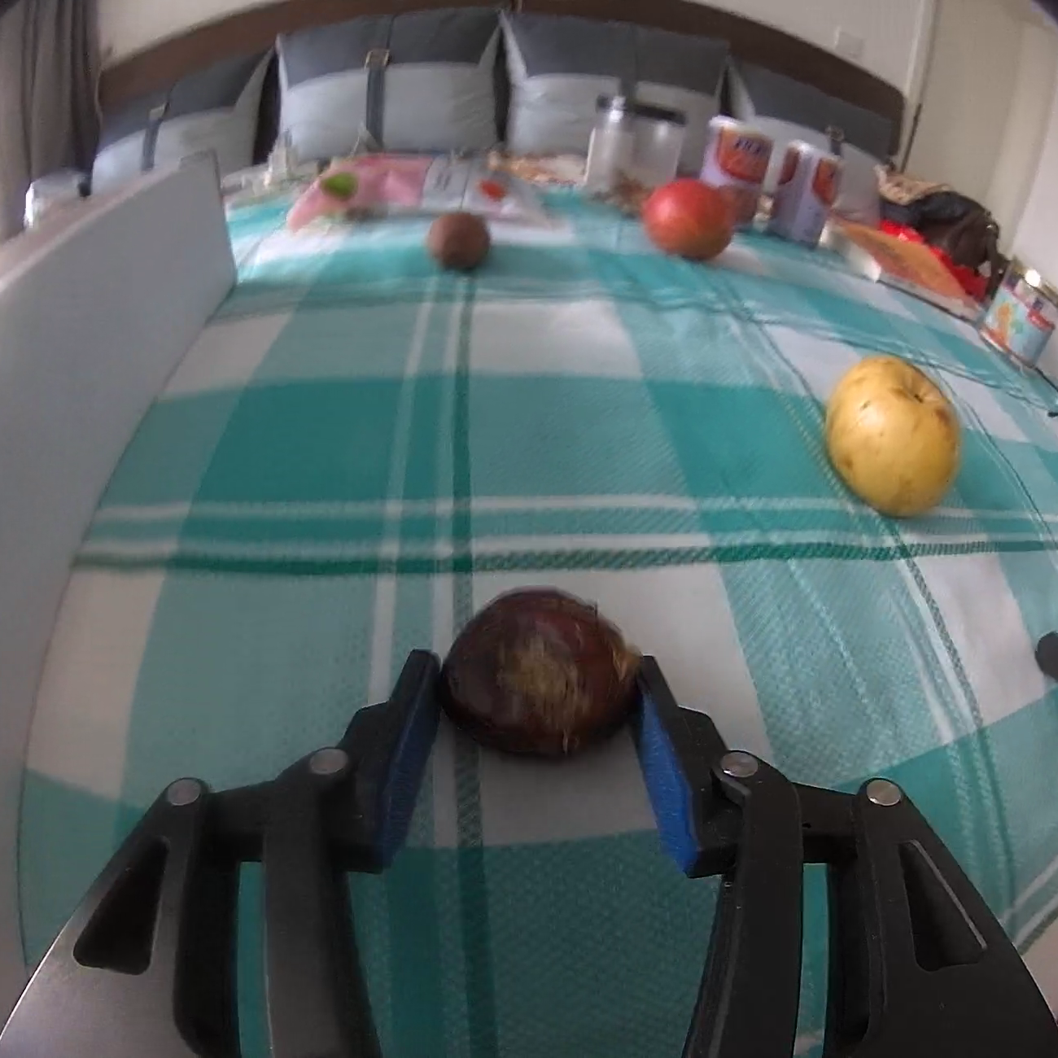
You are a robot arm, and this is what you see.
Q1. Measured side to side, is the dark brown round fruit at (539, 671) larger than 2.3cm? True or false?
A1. True.

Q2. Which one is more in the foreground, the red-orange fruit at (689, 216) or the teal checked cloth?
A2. The teal checked cloth.

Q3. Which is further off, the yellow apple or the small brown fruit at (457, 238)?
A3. The small brown fruit.

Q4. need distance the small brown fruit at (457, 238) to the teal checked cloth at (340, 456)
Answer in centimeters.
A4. Around 17.1cm.

